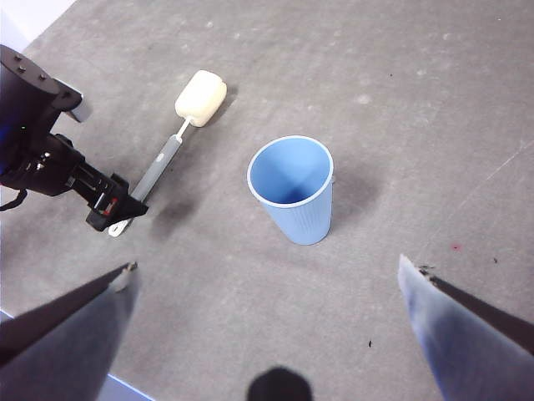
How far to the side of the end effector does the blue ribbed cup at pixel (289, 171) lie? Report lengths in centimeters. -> Right: 1.8 centimeters.
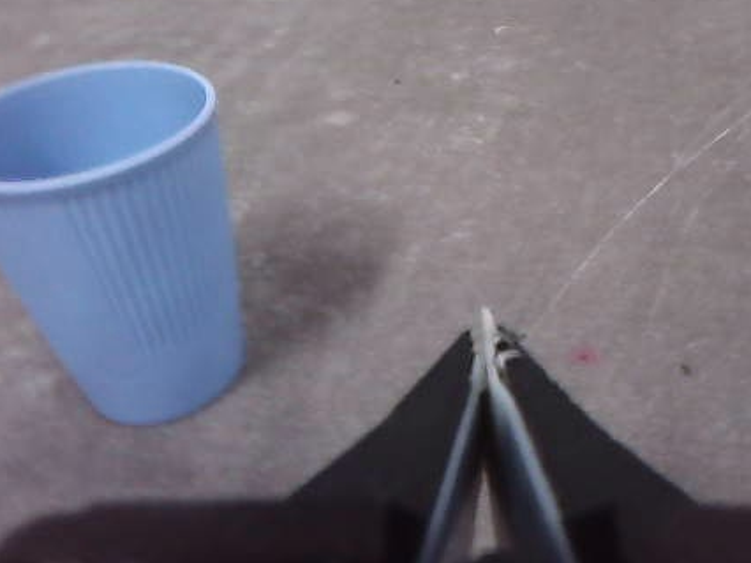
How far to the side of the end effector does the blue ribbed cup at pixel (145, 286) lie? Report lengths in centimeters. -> Left: 10.4 centimeters.
